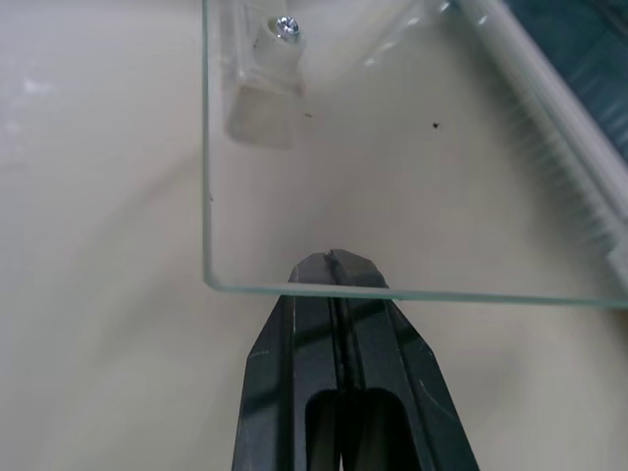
In this image, the depth of point (x=437, y=373) is roughly 6.3 cm.
The camera sees point (x=352, y=391) at a depth of 6.1 cm.
From the lens, point (x=402, y=368) is about 6.2 cm away.
From the lens, point (x=381, y=351) is about 6.4 cm away.
